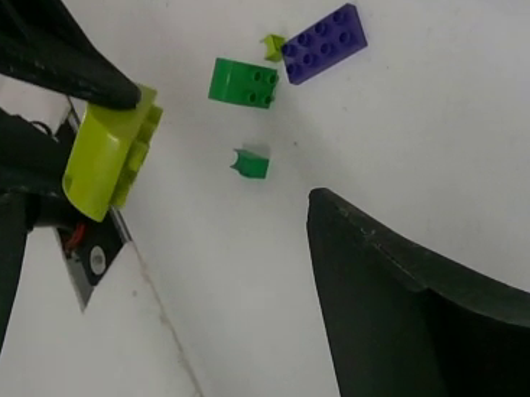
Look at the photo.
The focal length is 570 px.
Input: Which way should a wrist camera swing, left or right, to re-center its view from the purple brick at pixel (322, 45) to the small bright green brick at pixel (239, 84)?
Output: left
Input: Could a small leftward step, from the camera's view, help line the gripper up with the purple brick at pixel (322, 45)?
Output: no
